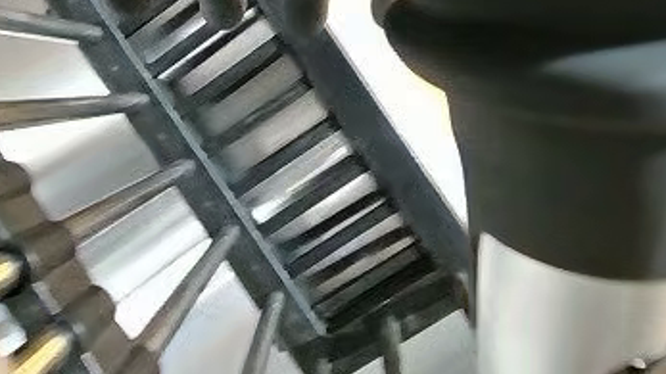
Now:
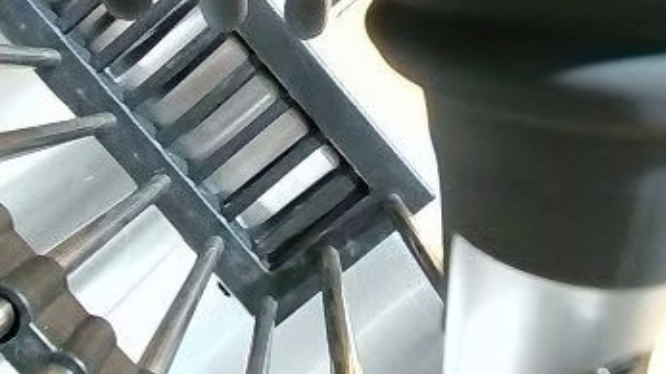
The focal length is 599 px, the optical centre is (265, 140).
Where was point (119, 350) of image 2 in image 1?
out of view
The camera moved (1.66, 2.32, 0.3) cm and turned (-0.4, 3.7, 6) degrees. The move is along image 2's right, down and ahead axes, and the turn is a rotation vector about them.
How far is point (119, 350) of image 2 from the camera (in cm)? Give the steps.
Match in image 1: out of view, so can't triangulate
Estimated depth ≈ 14.0 cm
